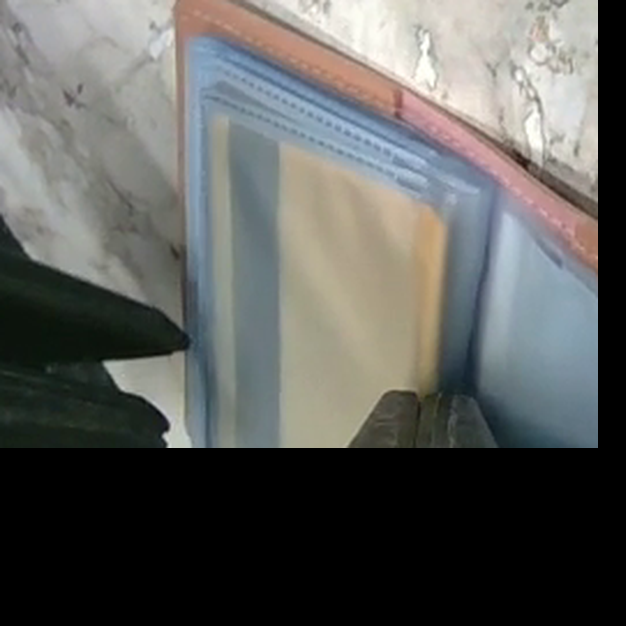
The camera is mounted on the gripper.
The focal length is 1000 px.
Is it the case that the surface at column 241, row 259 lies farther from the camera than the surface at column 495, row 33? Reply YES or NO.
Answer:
YES
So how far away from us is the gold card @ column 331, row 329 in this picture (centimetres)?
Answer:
17
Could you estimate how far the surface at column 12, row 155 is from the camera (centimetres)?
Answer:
32
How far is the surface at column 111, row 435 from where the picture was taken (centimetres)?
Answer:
18
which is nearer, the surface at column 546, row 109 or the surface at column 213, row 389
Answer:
surface at column 546, row 109
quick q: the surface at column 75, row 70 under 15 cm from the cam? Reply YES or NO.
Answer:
NO
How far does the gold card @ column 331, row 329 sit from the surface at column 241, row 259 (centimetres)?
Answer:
3
